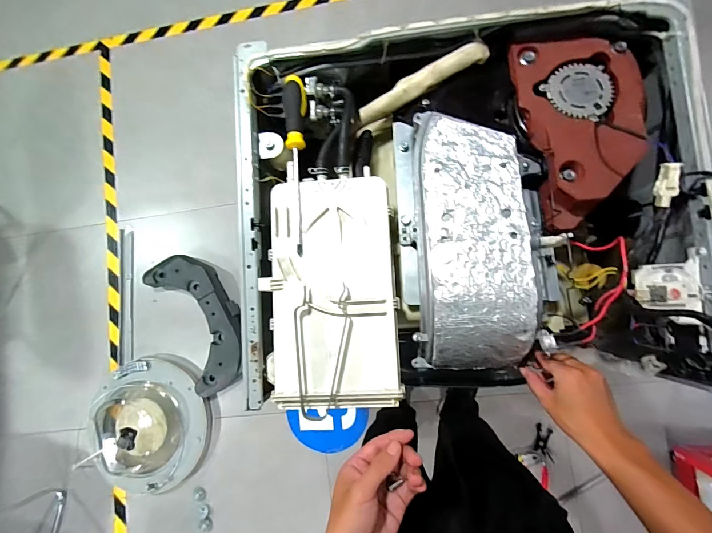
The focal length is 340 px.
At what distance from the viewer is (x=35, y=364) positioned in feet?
3.475

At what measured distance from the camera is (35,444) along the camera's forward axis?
102.2cm

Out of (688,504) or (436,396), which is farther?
(436,396)

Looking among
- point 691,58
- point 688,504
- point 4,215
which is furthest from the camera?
point 4,215

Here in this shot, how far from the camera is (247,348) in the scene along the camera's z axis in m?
0.429

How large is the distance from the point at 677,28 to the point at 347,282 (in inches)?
19.14

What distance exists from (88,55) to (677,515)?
1.688m

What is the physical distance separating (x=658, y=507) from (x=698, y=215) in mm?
314

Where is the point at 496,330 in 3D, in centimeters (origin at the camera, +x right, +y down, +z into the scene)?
(16.5, 7.5, 40.1)

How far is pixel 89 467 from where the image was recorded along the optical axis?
1.054m

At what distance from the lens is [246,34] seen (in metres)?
1.154

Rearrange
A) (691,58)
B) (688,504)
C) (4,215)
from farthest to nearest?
(4,215), (691,58), (688,504)

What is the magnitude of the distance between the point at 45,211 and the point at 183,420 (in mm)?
816

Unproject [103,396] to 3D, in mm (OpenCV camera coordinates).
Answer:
(-796, 410, 1078)

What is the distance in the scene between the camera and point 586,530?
41.17 inches

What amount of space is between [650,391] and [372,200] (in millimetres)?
1289

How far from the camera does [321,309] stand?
441 millimetres

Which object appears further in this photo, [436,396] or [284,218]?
[436,396]

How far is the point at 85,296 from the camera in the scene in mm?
1114

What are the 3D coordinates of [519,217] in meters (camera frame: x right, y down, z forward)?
(0.195, -0.059, 0.407)

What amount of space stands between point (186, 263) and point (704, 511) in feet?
4.017

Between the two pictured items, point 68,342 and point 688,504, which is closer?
point 688,504

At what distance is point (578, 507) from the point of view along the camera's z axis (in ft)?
3.491
